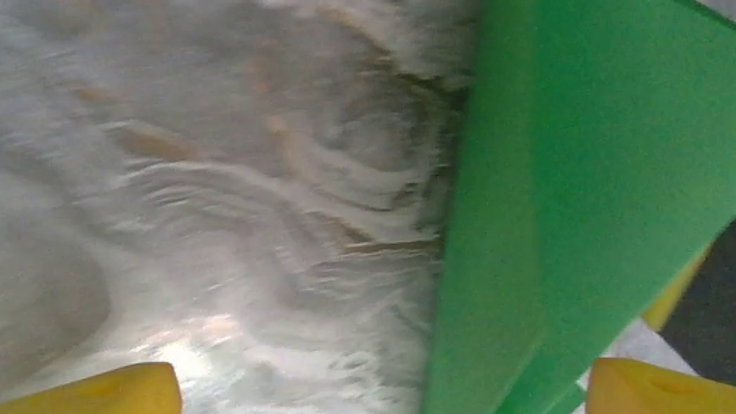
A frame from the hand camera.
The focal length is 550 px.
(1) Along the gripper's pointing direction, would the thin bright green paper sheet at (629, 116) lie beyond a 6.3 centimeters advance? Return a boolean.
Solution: False
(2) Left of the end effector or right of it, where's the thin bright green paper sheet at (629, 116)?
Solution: Right.
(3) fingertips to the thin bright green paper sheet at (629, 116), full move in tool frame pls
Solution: 5.4 centimeters to the right, 3.3 centimeters up, 4.6 centimeters forward.
